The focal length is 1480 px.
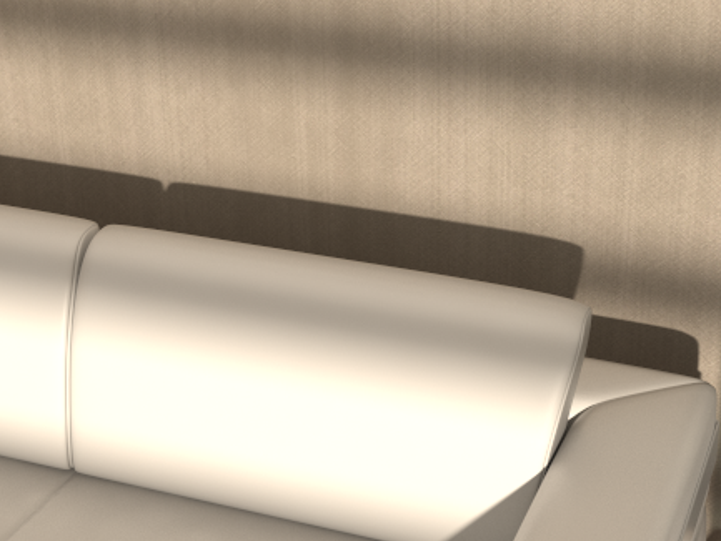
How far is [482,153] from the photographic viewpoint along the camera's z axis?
228 centimetres

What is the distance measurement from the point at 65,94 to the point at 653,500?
1.28 metres

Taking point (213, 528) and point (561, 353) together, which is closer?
point (561, 353)

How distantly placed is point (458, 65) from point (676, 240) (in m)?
0.42

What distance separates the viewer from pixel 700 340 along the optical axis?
2280 millimetres

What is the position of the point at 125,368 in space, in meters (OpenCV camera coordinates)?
(-0.33, 0.14, 2.09)

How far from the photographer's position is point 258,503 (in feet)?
6.81

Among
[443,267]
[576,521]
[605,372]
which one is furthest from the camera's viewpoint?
[443,267]

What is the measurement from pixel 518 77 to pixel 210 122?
0.55 meters

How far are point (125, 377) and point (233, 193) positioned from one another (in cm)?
50

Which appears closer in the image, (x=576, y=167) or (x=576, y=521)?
(x=576, y=521)

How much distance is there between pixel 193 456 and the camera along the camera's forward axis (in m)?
2.09

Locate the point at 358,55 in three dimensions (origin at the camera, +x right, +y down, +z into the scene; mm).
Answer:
(-3, -335, 2288)

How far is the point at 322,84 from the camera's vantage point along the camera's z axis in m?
2.33

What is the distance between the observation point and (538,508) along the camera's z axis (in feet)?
5.87

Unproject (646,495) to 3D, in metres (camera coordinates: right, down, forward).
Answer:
(0.35, 0.27, 1.80)

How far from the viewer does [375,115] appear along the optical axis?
2.32 m

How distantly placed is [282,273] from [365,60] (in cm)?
45

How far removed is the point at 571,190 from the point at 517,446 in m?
0.51

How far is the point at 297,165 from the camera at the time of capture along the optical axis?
2420 millimetres

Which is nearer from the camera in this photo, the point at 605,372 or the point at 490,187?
the point at 605,372

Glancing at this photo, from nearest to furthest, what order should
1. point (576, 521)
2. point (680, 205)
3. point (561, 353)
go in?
1. point (576, 521)
2. point (561, 353)
3. point (680, 205)

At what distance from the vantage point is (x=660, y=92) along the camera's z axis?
2.13 m
